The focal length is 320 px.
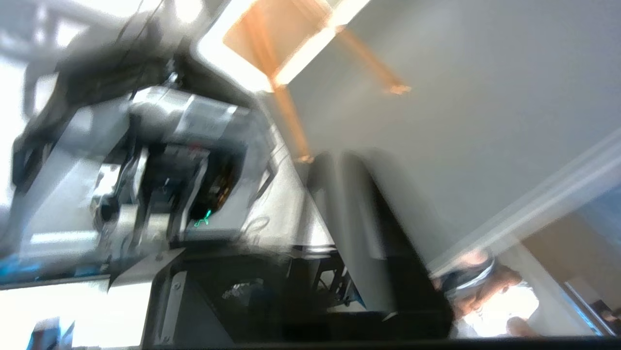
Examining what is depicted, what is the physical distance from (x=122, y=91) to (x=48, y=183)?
25.3 centimetres

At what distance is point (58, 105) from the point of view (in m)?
0.587

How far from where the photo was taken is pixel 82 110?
0.587 m

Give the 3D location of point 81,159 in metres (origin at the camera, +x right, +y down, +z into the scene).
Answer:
(-0.449, -0.040, 0.611)

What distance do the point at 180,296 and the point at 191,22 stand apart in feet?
1.851

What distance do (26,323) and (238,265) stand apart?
0.259 meters

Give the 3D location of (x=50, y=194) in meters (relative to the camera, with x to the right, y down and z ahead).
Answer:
(-0.533, 0.030, 0.639)

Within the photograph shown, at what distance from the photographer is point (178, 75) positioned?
0.666 meters

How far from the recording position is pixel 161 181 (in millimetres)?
761

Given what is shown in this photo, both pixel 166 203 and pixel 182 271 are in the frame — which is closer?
pixel 182 271

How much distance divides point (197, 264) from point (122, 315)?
11.4cm

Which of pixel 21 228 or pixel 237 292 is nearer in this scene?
pixel 237 292

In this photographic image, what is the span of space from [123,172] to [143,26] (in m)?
0.314

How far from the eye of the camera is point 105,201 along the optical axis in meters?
0.724

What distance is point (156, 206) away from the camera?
78.1 centimetres

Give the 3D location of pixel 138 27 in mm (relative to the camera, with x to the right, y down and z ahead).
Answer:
(-357, -315, 649)

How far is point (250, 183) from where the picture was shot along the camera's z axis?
2.770ft

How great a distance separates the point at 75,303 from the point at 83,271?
0.037 m

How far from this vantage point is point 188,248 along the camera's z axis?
1.670ft

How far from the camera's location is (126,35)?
64.6cm
